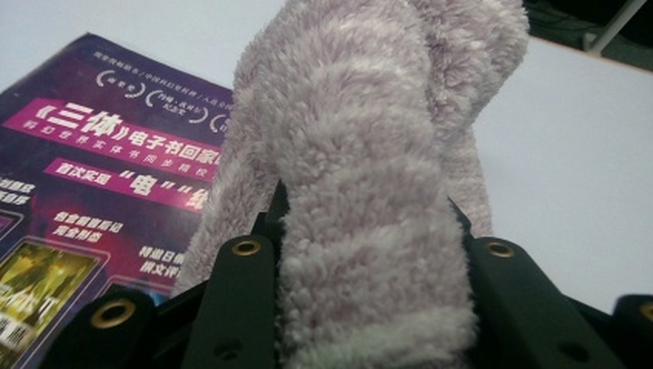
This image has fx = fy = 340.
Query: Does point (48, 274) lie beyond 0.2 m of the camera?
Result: no
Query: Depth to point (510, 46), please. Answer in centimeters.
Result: 9.8 cm
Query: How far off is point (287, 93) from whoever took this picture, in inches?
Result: 3.1 in
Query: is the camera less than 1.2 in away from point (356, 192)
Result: no
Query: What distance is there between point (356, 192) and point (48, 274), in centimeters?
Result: 15.0 cm
